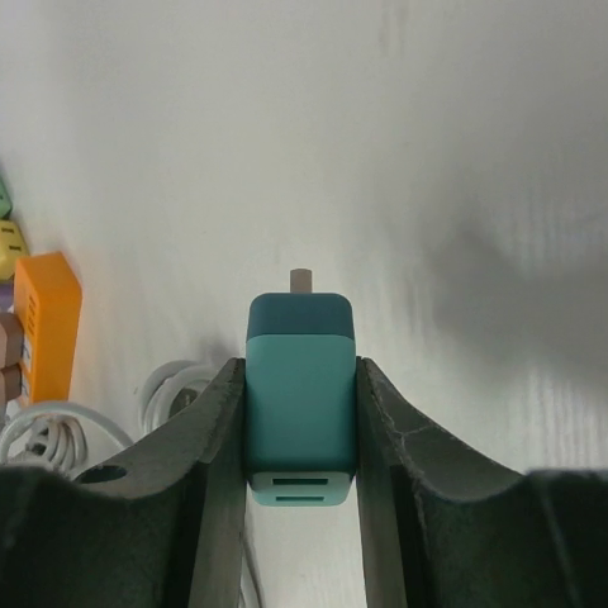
1. hey, could you tell me where the orange socket strip is compared to the gripper's fingertips? i'd like x, y, z in cm, with the camera's axes being x right, y down, z forward.
(-18.2, -2.7, 23.5)
2. Vector, fingertips to the teal plug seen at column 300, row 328, camera axes x right, y down, z forward, cm.
(0.0, -1.1, -1.7)
